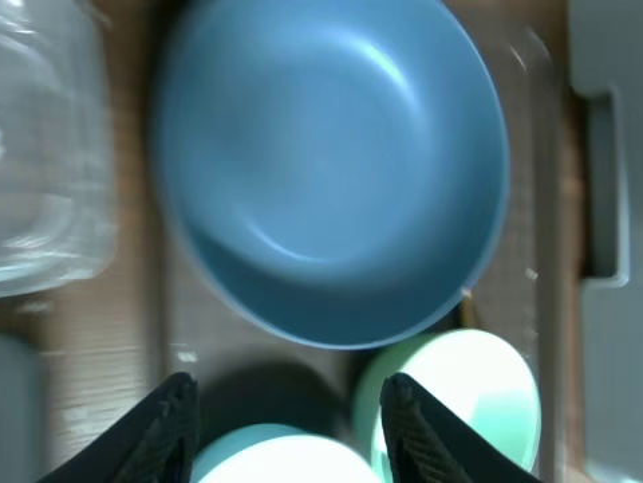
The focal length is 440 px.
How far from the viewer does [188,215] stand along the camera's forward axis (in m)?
0.206

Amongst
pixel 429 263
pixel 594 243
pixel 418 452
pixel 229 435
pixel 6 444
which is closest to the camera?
pixel 418 452

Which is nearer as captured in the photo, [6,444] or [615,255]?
[6,444]

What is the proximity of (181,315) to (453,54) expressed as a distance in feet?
0.718

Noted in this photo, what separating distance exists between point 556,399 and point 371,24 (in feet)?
1.008

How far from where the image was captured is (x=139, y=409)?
7.2 cm

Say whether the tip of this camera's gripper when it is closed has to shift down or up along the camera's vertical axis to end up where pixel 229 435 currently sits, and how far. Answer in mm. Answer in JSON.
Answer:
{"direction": "down", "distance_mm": 75}

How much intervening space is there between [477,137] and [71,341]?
258 mm

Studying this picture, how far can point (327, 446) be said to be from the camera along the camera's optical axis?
0.741 ft

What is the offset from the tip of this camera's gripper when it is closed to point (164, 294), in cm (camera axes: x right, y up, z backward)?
(-7.7, 0.5, -13.6)

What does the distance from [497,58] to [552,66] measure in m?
0.056

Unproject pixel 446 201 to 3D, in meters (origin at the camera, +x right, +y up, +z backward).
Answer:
(0.079, 0.025, -0.282)

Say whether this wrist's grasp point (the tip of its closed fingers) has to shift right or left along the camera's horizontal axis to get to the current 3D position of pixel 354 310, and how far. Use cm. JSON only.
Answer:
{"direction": "right", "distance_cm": 2.6}

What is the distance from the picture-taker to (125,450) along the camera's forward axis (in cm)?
5.9

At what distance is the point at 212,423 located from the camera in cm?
24.2

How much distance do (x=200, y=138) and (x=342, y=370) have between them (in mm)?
165

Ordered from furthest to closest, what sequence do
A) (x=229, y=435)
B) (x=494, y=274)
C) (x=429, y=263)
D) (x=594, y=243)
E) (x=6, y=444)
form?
(x=594, y=243), (x=494, y=274), (x=429, y=263), (x=229, y=435), (x=6, y=444)

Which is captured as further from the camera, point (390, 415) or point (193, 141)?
point (193, 141)

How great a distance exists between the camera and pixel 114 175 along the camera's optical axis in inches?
8.66

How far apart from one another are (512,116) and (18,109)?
0.325 m

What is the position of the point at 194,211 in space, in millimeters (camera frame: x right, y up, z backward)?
(-65, 15, -217)

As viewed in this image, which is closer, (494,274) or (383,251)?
(383,251)

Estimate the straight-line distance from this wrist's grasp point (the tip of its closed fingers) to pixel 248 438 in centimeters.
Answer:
15.0

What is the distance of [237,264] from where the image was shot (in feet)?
0.761

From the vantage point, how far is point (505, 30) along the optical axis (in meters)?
0.329

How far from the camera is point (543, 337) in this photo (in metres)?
0.348

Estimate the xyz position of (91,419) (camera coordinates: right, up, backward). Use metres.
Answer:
(-0.120, -0.093, -0.217)
